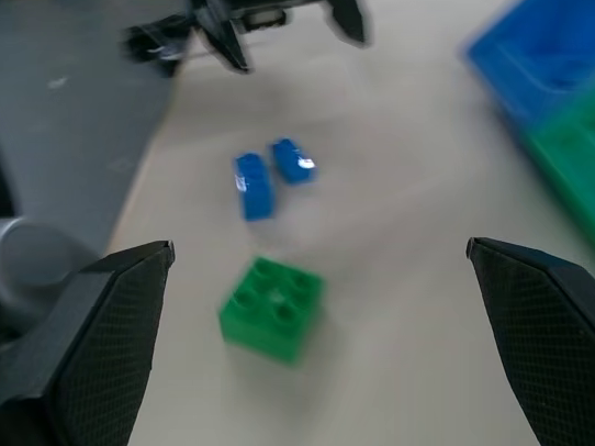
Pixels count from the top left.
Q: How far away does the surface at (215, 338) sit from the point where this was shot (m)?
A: 0.178
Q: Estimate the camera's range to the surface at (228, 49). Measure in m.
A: 0.275
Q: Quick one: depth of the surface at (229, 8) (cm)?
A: 28.6
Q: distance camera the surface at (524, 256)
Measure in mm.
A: 82
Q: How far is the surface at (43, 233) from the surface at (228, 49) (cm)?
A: 21.9
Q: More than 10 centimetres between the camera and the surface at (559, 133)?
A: Yes
